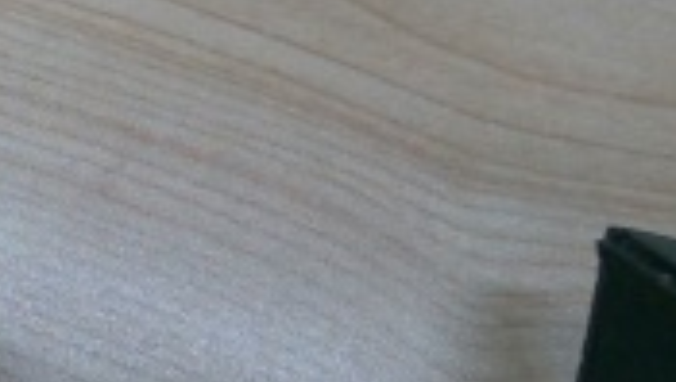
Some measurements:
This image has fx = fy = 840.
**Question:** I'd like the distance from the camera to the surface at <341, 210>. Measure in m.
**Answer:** 0.118 meters

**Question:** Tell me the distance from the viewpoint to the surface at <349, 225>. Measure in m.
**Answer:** 0.118 meters

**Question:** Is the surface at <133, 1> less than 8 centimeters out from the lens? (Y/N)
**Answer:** N

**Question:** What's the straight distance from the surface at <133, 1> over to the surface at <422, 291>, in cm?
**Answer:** 5.9 centimeters

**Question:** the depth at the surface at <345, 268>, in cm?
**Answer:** 11.5 centimeters

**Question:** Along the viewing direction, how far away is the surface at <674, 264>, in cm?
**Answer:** 8.7 centimeters

